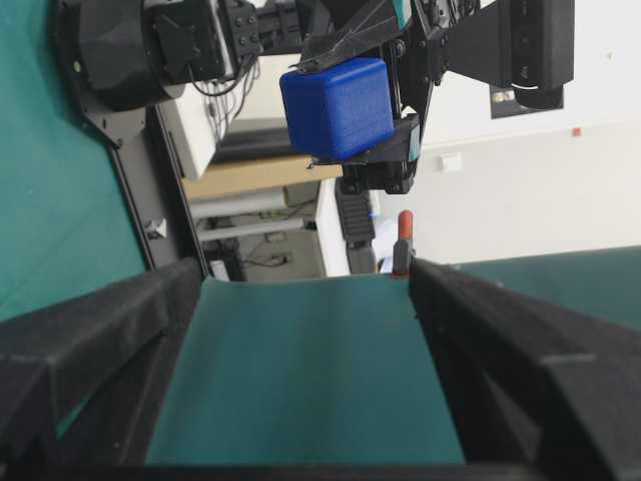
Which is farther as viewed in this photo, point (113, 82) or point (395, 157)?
point (113, 82)

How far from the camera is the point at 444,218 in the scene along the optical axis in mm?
2639

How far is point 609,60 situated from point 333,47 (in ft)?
7.791

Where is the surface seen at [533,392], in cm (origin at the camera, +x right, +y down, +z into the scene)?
(3.3, 2.2, 10.0)

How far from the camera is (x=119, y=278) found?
2.476 feet

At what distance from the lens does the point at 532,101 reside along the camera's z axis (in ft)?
1.337

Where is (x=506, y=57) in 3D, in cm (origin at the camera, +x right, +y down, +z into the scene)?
(11.6, -11.8, 40.0)

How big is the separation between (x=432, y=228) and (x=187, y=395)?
6.611ft

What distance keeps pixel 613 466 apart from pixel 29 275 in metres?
0.585

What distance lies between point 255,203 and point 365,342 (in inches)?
50.62

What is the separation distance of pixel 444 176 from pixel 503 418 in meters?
2.514

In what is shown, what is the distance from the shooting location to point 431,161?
254.9 cm

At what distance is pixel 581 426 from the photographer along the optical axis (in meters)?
0.086

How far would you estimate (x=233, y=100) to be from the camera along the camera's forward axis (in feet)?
4.219

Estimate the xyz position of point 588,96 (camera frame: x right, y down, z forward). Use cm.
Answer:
(100.8, -56.9, 241.7)

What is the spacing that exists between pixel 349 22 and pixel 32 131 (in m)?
0.389

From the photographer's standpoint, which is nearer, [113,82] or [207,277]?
[113,82]

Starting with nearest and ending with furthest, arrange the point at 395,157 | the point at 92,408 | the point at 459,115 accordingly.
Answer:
the point at 92,408
the point at 395,157
the point at 459,115

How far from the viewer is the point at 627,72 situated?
7.798ft

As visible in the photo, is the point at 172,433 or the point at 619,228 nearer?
the point at 172,433

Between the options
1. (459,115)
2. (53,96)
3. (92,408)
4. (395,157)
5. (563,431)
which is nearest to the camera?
(563,431)

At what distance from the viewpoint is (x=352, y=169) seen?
17.42 inches

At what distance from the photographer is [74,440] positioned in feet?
0.389
